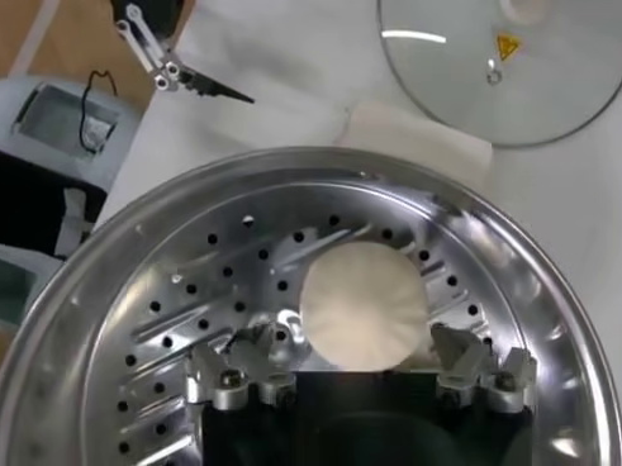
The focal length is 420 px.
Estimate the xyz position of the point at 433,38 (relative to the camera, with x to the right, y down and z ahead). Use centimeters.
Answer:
(13.1, -20.6, 43.9)

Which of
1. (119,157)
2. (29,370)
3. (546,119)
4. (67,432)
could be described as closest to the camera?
(29,370)

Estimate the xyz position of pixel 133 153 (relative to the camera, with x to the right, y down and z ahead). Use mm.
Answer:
(-177, -79, 432)

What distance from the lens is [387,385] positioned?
0.507ft

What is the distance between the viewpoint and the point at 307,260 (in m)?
0.264

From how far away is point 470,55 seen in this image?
1.431 feet

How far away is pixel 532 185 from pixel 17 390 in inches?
17.69

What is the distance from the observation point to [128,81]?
1.167 m

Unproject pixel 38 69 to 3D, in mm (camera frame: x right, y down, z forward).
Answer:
(-736, -444, 1176)

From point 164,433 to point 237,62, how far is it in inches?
13.82

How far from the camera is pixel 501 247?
8.40 inches

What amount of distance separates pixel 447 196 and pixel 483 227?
0.026 metres

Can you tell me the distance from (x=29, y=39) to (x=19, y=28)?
0.043 metres

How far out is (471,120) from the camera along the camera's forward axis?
0.431 m

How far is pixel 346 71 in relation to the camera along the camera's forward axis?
440 millimetres

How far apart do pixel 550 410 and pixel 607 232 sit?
0.283 meters

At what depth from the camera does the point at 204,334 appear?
260 mm

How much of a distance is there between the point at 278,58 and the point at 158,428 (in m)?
0.357

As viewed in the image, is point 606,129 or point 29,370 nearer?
point 29,370

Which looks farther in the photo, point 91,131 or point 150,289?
point 91,131

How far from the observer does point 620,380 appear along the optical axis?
0.408 metres

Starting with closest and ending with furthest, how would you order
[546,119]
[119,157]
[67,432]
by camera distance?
[67,432] → [546,119] → [119,157]
